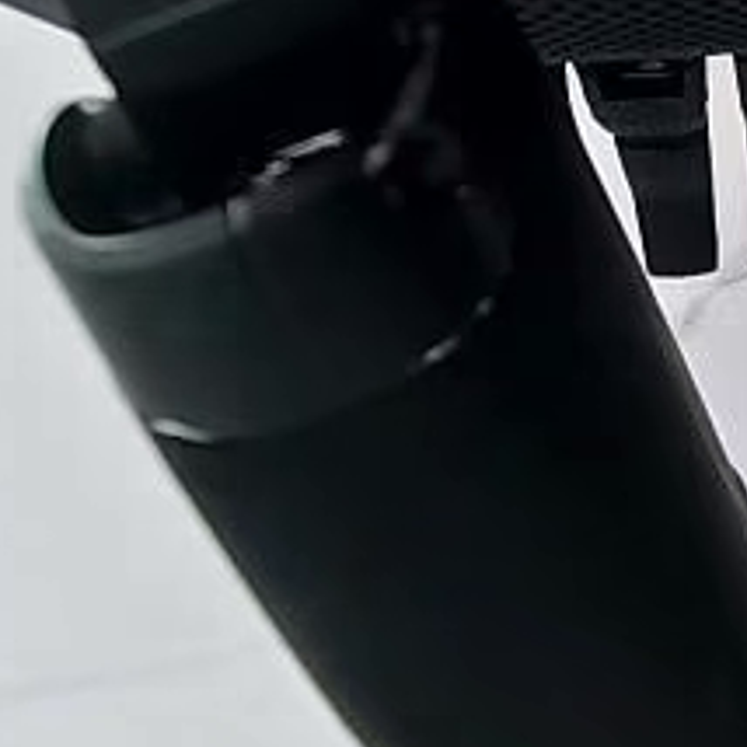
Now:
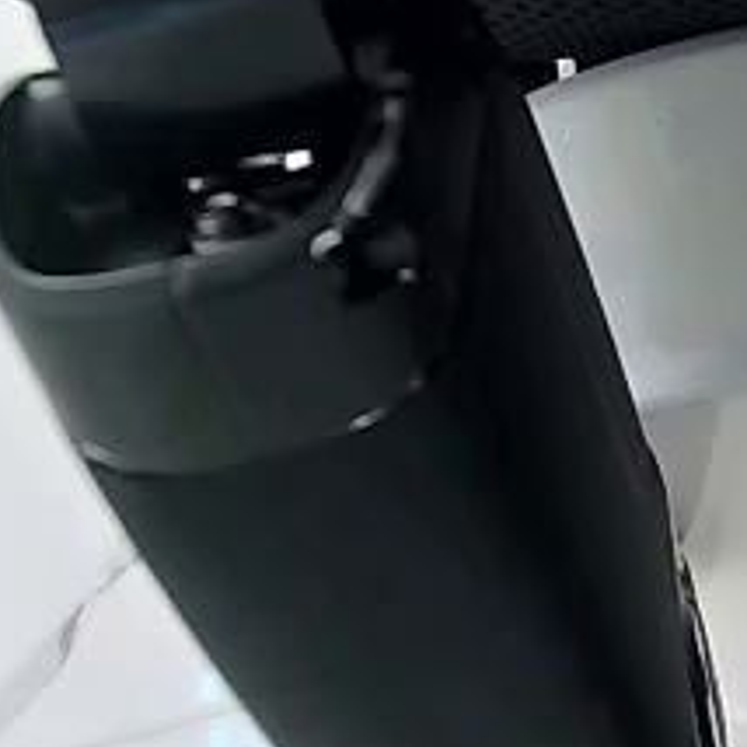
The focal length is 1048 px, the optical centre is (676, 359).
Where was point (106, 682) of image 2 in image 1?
hidden
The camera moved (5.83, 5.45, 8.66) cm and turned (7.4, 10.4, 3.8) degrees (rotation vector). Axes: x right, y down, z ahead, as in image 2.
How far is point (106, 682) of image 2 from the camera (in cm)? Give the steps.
Same point in image 1: hidden, so can't triangulate
Depth ≈ 49.2 cm
